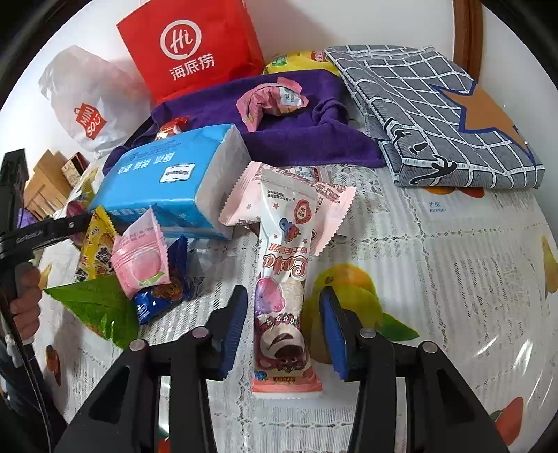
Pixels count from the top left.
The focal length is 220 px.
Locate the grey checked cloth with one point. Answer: (436, 115)
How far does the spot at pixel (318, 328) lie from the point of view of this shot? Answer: Approximately 5 in.
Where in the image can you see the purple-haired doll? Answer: No purple-haired doll in this image.
